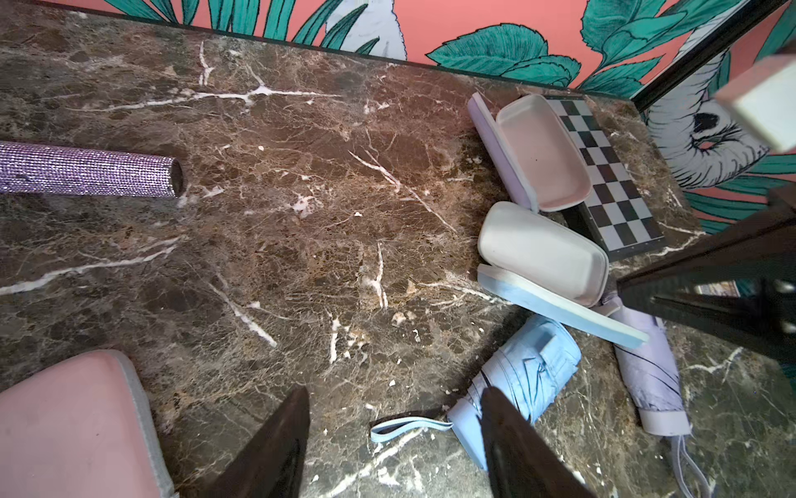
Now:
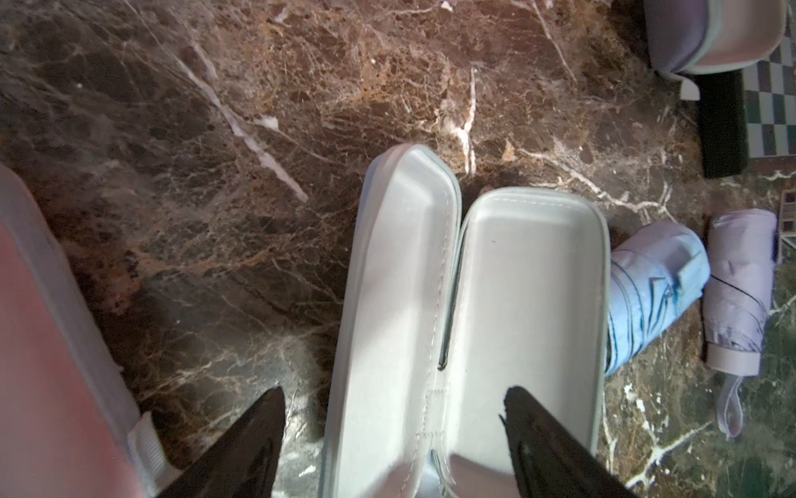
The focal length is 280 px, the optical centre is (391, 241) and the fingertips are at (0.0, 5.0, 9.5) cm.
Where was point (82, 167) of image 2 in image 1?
[158, 350]
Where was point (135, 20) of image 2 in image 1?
[190, 270]
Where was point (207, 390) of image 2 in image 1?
[212, 481]
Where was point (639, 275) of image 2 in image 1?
[514, 358]
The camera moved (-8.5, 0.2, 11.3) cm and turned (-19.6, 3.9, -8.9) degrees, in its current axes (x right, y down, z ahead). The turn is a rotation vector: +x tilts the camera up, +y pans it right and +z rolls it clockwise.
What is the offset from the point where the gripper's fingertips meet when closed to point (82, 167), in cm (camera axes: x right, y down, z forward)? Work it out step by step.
Match in image 1: (158, 350)
Lens distortion: small
With the camera's turn undone = (158, 350) rotated by (19.6, -3.9, 8.9) degrees = (130, 215)
Shift in x = 130 - 82 = 48 px
Pixels from centre = 130 - 391 = -261 px
Depth = (focal length · move right - pixels from centre · move ahead) / shift = (280 · (-8.5) - (-261) · 11.3) / 48 = (-2380 - (-2949.3)) / 48 = 569.3 / 48 = 11.9 cm
Right of the camera ≈ -13.2 cm
Down from the camera ≈ -2.9 cm
From the fingertips = (right, down, depth) - fingertips = (-13.2, -2.9, 11.9) - (0.0, 5.0, 9.5) = (-13.2, -7.9, 2.4) cm
Would closing now pinch that exact spot? no
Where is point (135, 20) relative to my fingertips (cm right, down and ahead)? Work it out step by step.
Match in image 1: (190, 270)
Lens distortion: small, but non-square pixels can throw off triangulation
Depth by eye ≈ 12.7 cm
Right of the camera ≈ -11.6 cm
Down from the camera ≈ -9.4 cm
From the fingertips = (right, down, depth) - fingertips = (-11.6, -9.4, 12.7) - (0.0, 5.0, 9.5) = (-11.6, -14.4, 3.2) cm
Would closing now pinch that exact spot? no
